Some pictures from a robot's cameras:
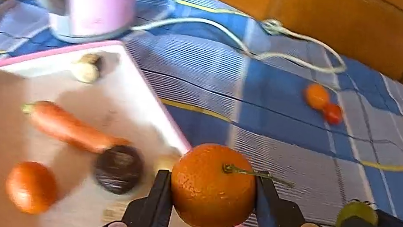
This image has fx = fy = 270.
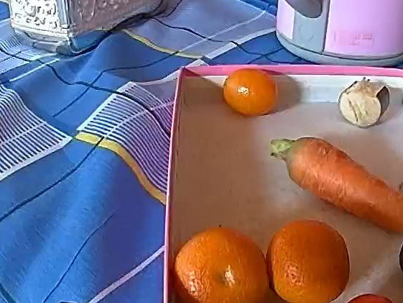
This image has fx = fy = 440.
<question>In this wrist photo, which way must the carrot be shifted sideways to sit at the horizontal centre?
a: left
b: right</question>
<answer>a</answer>
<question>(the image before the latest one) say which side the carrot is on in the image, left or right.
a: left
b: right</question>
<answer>a</answer>
